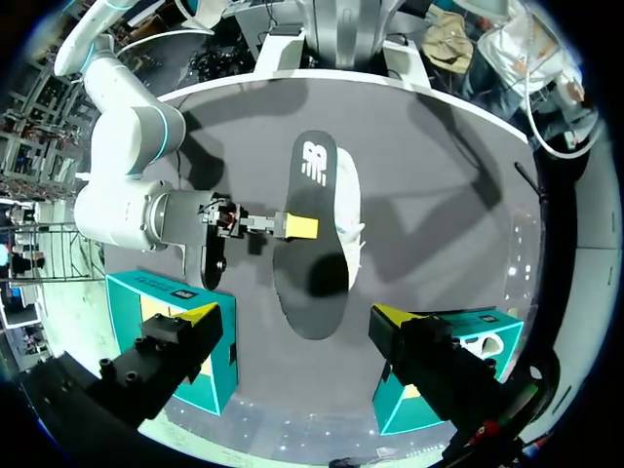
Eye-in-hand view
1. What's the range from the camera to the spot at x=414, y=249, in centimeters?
43.3
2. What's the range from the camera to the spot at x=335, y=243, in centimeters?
23.9
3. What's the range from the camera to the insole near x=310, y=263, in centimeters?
23.6
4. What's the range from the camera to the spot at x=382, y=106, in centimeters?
44.6
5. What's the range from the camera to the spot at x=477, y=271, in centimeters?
41.2
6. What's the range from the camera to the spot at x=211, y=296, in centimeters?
43.2
